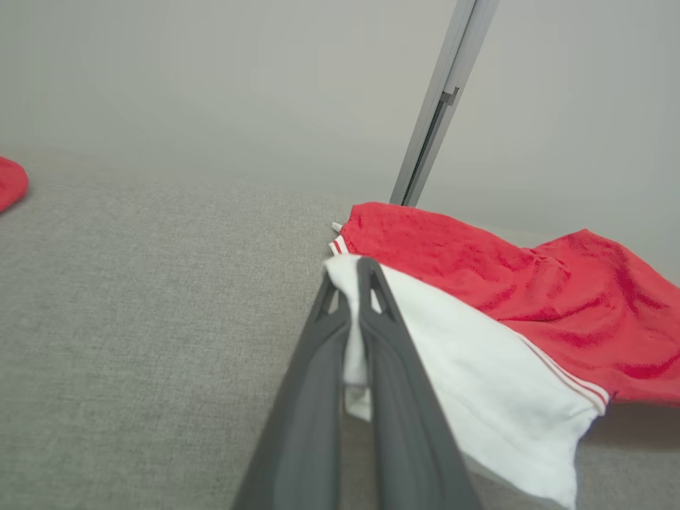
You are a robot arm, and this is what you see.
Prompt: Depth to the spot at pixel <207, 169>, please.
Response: 69.4 centimetres

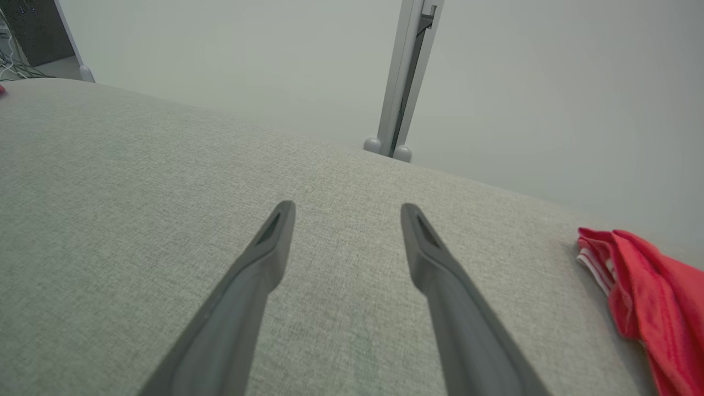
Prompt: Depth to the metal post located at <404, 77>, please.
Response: 51.1 centimetres

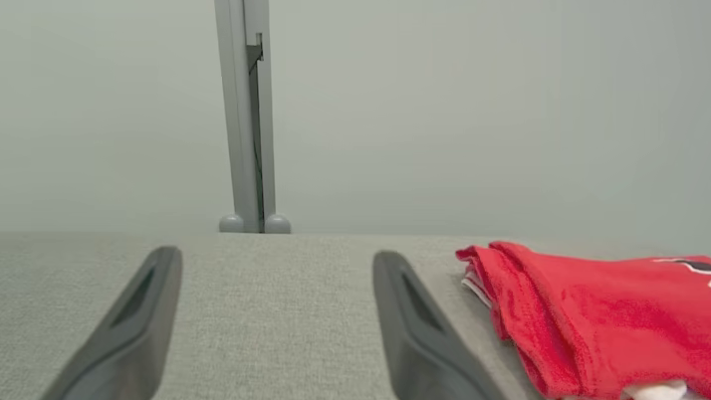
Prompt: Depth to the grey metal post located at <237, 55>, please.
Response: 62.6 centimetres

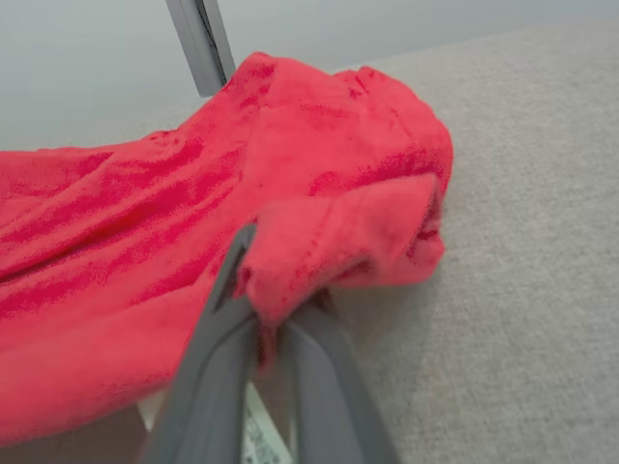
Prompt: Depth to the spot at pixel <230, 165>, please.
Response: 22.9 centimetres

